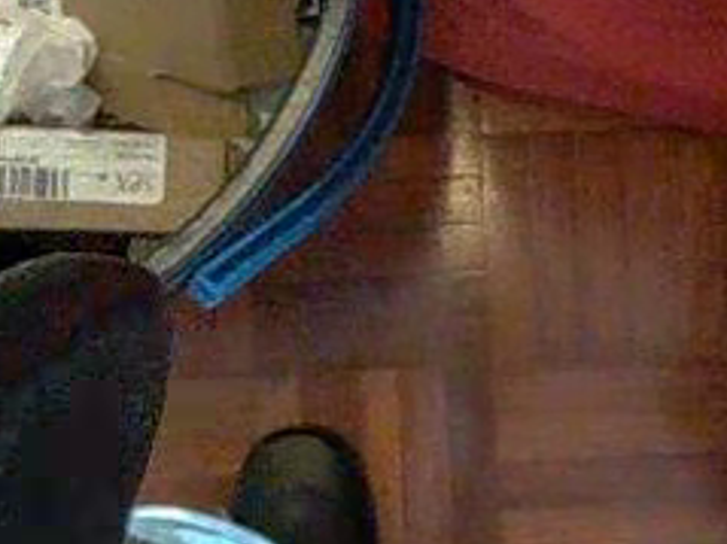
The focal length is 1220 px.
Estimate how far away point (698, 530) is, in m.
0.633
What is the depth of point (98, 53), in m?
0.494
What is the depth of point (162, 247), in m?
0.332
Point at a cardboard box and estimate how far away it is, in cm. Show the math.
Position in the image: (101, 180)
Opposite edges: (52, 228), (53, 131)
Span in pixels = sqrt((53 - 52)^2 + (228 - 131)^2) = 97 px
Real span ≈ 3.7 cm
Depth = focal length * real span / span in pixels = 1220 * 3.7 / 97 = 46.5 cm
